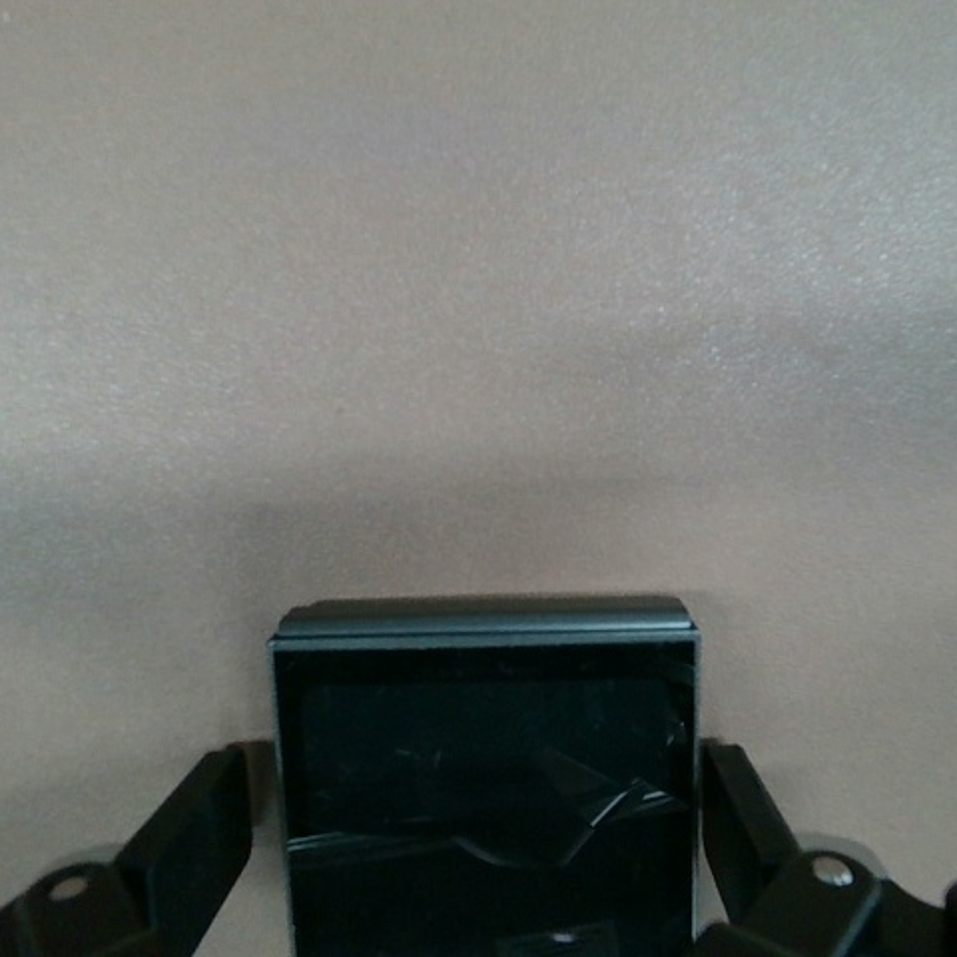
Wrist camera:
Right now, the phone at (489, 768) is 1.4 inches from the gripper tips.
